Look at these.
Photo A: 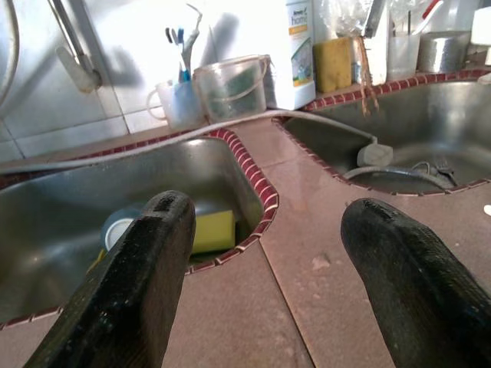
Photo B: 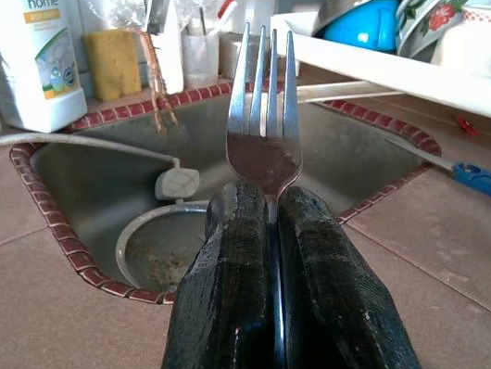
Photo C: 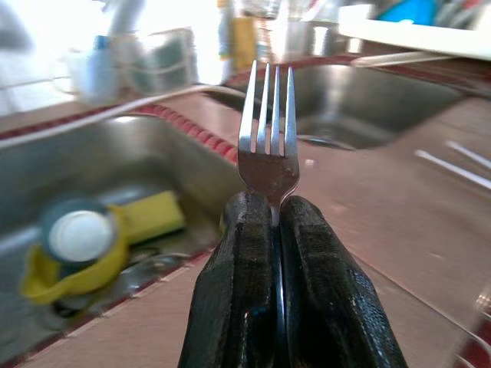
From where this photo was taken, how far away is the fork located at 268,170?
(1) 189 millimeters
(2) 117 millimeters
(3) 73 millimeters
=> 2
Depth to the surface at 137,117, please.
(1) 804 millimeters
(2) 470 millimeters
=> 2
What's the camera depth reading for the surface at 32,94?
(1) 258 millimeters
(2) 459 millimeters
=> 2
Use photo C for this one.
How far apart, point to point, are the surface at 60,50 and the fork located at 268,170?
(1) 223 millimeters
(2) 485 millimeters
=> 2
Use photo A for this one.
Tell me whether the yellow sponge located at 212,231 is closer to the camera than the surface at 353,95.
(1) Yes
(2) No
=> 1
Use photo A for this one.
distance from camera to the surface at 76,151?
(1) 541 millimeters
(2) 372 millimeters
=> 1
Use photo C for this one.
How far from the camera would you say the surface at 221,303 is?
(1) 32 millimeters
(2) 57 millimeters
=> 2
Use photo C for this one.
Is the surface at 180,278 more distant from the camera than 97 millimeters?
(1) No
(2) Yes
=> 2
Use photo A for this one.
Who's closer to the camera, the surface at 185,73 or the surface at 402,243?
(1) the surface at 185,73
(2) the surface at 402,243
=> 2
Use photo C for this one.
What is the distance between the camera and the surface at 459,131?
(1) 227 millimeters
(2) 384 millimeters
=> 2
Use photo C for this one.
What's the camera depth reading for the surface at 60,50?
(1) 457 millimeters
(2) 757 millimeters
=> 1
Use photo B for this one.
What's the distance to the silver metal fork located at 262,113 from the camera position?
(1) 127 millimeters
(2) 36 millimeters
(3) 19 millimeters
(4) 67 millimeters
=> 1
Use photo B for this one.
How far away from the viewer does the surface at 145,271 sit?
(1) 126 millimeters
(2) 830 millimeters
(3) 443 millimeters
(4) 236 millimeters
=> 3
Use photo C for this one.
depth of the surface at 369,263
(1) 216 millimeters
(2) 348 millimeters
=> 1
